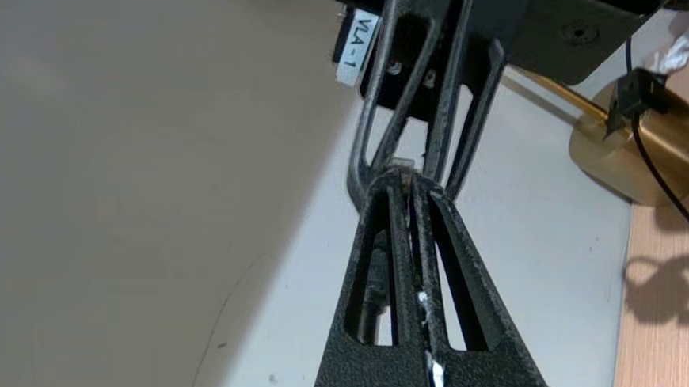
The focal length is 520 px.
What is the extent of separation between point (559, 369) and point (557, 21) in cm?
45.6

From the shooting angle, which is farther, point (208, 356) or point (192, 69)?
point (192, 69)

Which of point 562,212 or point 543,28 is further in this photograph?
point 562,212

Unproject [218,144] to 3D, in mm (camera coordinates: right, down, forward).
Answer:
(-111, -43, 459)

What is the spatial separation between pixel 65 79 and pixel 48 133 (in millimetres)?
50

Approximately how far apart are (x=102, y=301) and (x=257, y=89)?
23.3 centimetres

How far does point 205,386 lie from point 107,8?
0.34m

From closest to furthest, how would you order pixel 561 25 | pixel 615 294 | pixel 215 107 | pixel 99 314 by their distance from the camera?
1. pixel 561 25
2. pixel 99 314
3. pixel 215 107
4. pixel 615 294

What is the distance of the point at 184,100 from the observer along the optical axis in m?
0.46

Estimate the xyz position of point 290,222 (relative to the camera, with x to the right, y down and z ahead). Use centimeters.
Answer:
(-4.8, 2.6, 45.6)

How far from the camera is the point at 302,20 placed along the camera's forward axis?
1.800 feet

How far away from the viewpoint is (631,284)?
59.5 centimetres

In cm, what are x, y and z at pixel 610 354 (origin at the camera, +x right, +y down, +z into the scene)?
(29.4, 17.8, 55.5)

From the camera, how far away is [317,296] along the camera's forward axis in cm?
43.9

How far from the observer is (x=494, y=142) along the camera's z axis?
60.4 centimetres

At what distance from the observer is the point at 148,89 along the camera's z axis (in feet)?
1.48

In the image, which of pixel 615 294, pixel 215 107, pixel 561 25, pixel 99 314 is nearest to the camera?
pixel 561 25

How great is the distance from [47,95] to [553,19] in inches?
15.51

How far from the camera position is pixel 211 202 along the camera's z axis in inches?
17.17

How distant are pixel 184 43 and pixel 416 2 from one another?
1.275 ft

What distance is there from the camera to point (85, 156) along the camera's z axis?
1.347 ft

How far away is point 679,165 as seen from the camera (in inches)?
22.06

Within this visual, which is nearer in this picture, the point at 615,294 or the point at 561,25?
the point at 561,25
